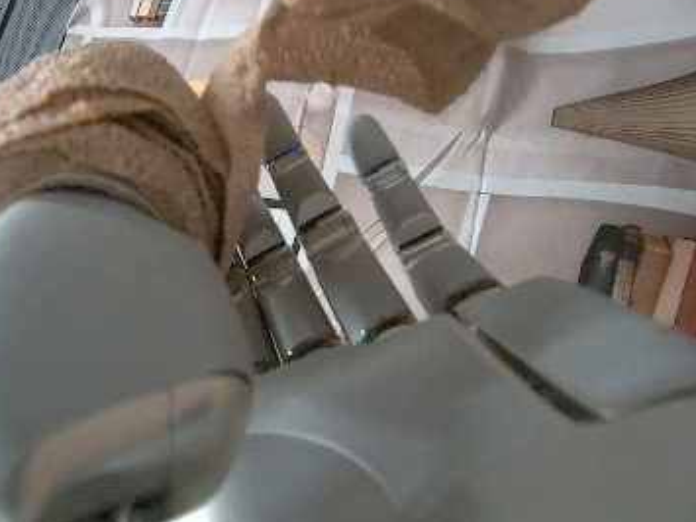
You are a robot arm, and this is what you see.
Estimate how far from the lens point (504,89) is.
49.4 centimeters.
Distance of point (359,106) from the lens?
50.2 centimeters.
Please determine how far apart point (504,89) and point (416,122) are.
9.0 centimeters.
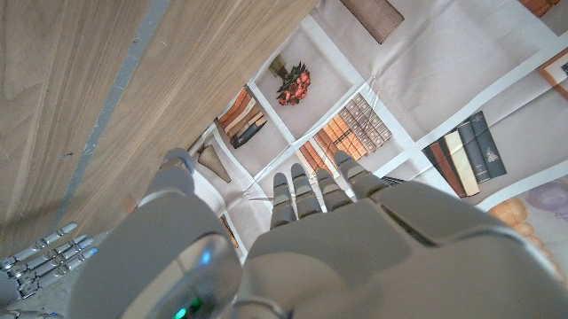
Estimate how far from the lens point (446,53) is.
33.6 centimeters.
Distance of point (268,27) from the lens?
39.4 centimeters.
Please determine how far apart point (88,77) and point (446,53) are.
55.5 centimeters.
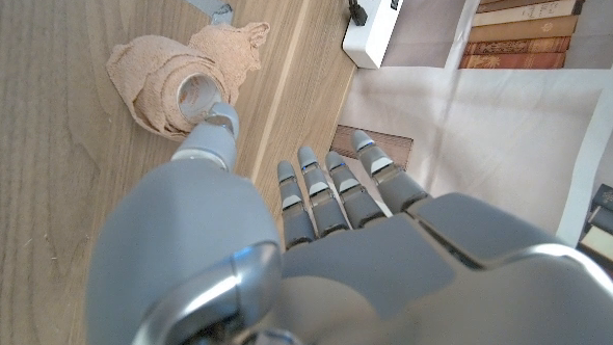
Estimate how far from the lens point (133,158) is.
21.1 centimeters.
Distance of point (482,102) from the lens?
32.3 centimeters.
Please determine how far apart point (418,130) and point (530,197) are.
15.4 centimeters.
